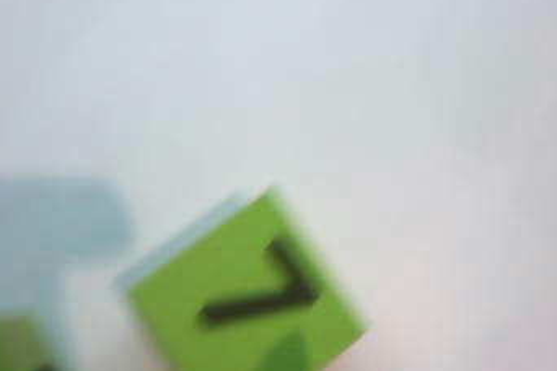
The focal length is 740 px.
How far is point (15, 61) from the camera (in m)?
0.256
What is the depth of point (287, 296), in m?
0.210
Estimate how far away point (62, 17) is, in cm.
26.1
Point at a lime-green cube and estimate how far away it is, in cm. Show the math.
Location: (245, 314)
Opposite edges: (173, 370), (321, 264)
Size in pixels = sqrt((321 - 173)^2 + (370 - 264)^2) = 182 px
True size ≈ 4.9 cm
Depth = focal length * true size / size in pixels = 740 * 4.9 / 182 = 19.9 cm
